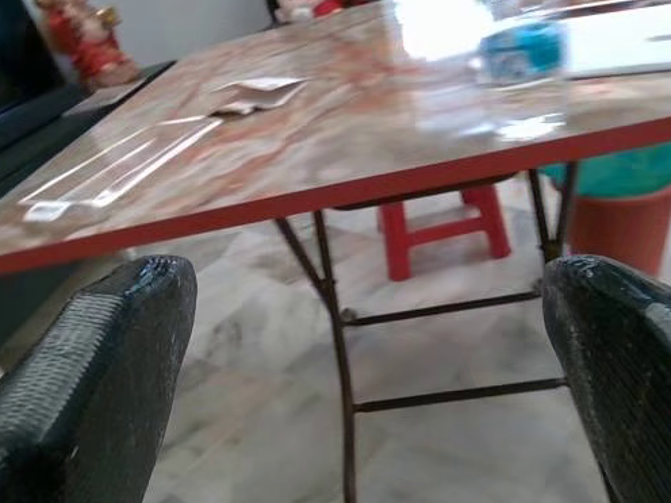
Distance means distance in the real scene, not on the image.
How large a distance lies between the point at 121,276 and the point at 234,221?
0.33m

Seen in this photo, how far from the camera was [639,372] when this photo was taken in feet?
0.24

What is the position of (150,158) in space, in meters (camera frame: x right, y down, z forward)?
(-0.183, -0.091, 0.541)

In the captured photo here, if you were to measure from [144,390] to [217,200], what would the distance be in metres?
0.34

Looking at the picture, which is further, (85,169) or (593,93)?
(85,169)

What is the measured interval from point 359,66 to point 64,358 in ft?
2.06

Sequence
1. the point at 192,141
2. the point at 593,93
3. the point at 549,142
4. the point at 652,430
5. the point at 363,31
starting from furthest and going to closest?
the point at 363,31, the point at 192,141, the point at 593,93, the point at 549,142, the point at 652,430

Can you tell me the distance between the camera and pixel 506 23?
361 mm

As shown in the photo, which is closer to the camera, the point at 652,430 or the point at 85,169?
the point at 652,430

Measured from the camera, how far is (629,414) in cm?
7.5

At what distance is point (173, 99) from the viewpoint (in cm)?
76.9

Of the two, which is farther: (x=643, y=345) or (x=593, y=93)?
(x=593, y=93)

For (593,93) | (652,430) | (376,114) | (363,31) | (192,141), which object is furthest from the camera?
(363,31)

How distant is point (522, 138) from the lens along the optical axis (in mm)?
371

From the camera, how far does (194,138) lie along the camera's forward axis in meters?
0.56

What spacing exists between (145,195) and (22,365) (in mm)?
414

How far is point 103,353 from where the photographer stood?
0.07 m

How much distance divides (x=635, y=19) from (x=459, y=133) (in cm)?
18.9

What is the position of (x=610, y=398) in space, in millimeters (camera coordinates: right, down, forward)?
(40, 21, 80)

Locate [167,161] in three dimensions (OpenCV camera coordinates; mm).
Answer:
(-160, -84, 519)

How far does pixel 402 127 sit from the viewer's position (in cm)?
43.9

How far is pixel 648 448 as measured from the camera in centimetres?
7.1

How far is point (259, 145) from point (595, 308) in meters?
0.43
